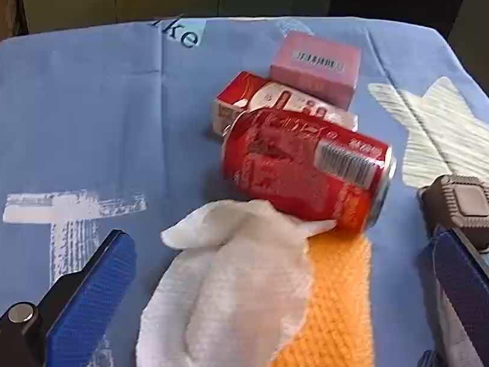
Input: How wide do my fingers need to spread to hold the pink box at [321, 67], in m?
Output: Looks like 0.079 m.
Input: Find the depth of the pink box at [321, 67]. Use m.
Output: Roughly 0.326 m from the viewpoint.
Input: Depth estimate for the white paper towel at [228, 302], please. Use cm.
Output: About 16.2 cm from the camera.
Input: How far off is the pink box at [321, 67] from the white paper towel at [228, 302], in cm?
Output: 22.5 cm
